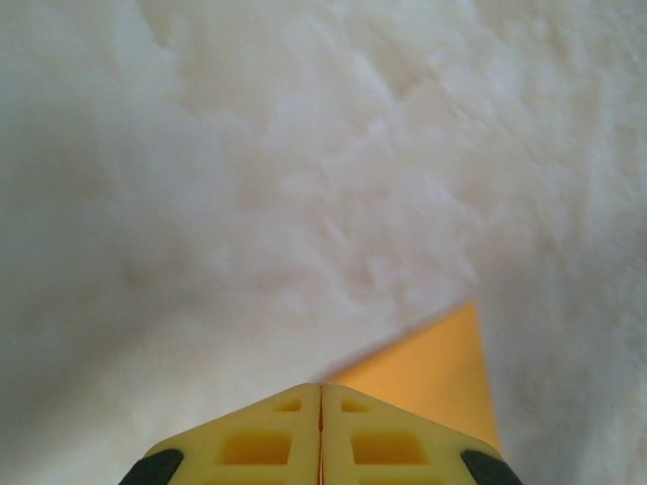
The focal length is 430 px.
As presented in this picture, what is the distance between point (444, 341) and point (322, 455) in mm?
134

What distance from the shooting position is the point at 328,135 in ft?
0.50

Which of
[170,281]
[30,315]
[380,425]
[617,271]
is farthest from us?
[617,271]

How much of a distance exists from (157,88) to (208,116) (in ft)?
0.05

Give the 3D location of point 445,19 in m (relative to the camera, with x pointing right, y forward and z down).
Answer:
(0.056, 0.200, -0.103)

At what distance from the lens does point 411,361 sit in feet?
0.57

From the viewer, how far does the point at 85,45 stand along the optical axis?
10.5cm

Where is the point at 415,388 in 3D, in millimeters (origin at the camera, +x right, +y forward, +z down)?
(37, 174, 59)

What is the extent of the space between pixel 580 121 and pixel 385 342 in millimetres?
232

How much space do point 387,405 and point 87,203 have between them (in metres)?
0.08

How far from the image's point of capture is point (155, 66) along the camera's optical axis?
115 mm

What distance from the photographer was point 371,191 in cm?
16.4

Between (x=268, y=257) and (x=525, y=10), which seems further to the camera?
(x=525, y=10)

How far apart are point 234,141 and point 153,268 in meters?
0.04

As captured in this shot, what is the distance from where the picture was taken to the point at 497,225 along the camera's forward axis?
21.8 cm

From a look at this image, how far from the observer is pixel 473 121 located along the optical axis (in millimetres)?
210

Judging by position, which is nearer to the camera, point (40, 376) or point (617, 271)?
point (40, 376)

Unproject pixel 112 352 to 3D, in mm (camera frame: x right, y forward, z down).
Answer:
(-52, 105, 27)

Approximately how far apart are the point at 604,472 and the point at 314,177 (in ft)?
0.98

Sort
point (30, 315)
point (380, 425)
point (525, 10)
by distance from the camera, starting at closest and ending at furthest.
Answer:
point (380, 425) → point (30, 315) → point (525, 10)

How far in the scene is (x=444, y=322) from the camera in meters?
0.19

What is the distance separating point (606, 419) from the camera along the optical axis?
0.29 metres

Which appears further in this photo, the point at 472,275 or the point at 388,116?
the point at 472,275
